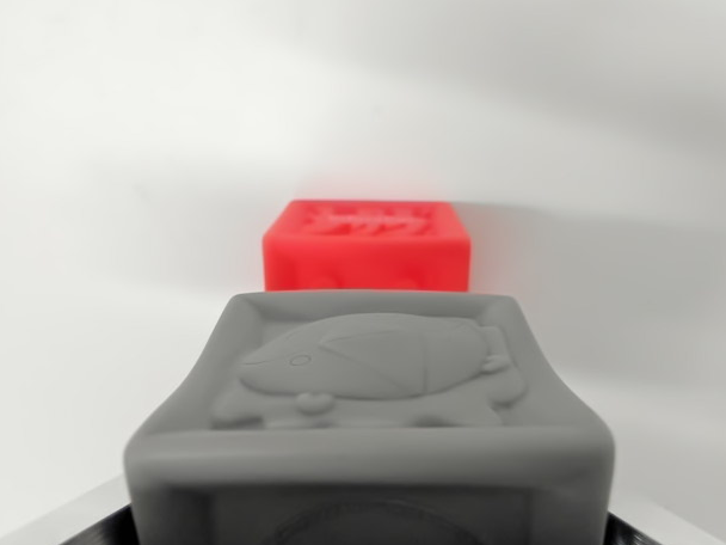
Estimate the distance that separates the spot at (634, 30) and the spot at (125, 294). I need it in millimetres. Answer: 192
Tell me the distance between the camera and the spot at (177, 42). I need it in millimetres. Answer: 196
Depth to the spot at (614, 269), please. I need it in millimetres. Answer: 209
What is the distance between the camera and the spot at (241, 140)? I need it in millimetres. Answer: 203
